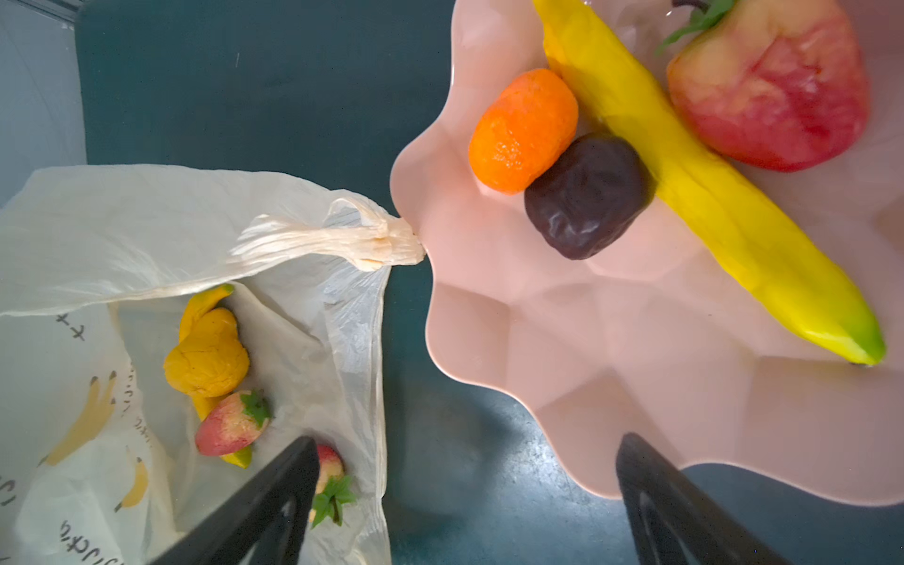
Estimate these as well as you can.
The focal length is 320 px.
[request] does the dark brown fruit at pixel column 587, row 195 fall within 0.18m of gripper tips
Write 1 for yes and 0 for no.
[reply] 1
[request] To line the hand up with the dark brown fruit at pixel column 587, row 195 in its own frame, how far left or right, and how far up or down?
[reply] 0.062m to the right; 0.049m up
